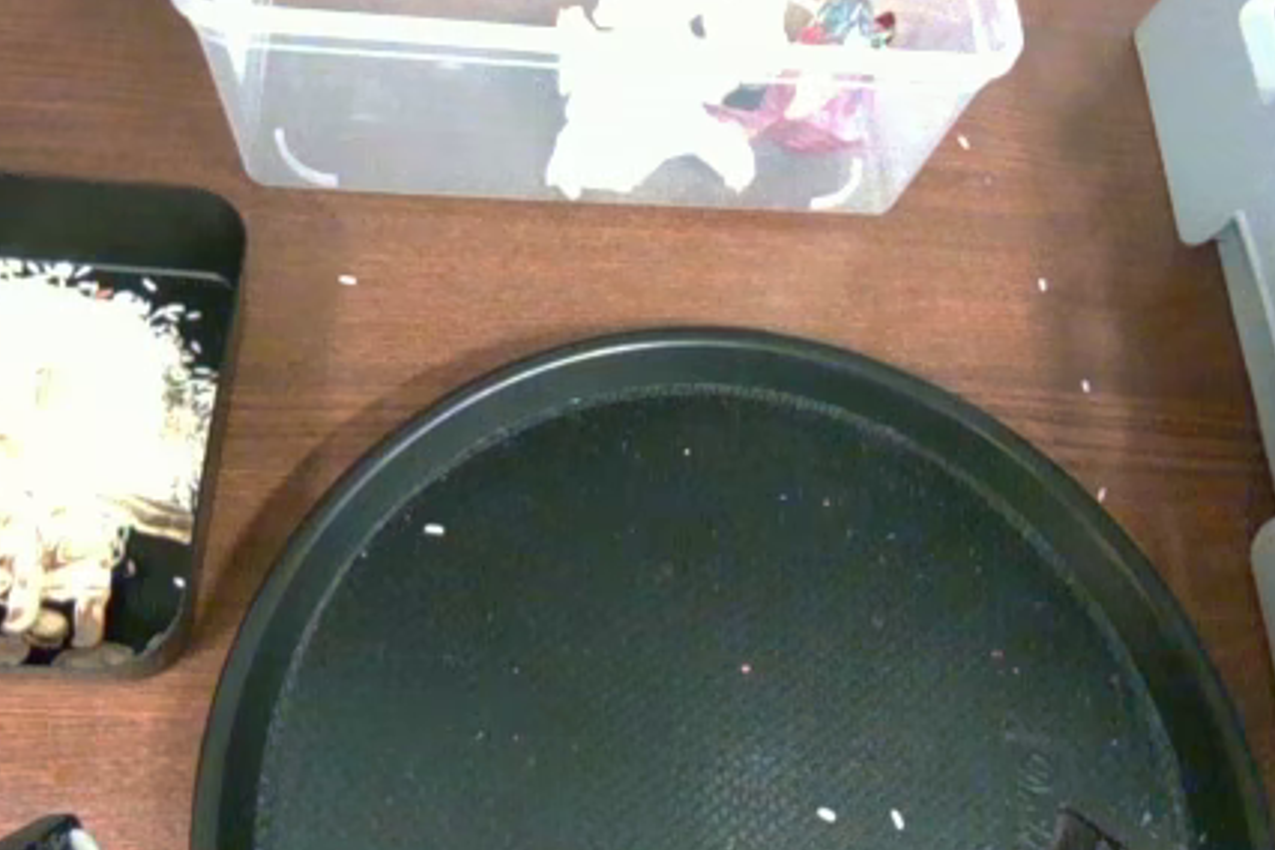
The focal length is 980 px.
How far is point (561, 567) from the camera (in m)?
0.361
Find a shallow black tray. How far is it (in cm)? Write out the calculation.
Location: (704, 609)
Edge pixels: (219, 692), (1222, 692)
Size in the image = 1222 - 219 = 1003 px
Real size ≈ 35.7 cm
Distance = focal length · real size / size in the image = 980 · 35.7 / 1003 = 34.9 cm
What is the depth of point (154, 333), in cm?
36.9
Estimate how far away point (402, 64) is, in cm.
34.2
